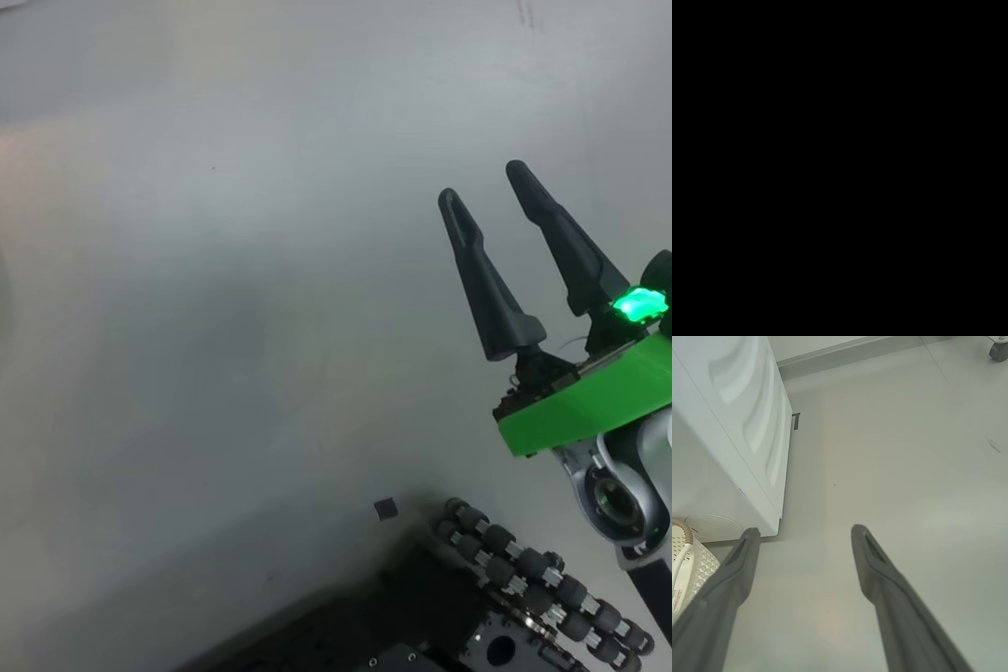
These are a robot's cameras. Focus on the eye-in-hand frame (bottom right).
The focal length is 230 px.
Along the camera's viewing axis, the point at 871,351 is 0.750 m out.
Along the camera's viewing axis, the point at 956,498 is 0.450 m out.
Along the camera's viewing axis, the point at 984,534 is 0.406 m out.
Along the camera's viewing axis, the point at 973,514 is 0.427 m out.
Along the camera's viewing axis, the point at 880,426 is 0.593 m out.
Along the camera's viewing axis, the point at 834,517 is 0.464 m out.
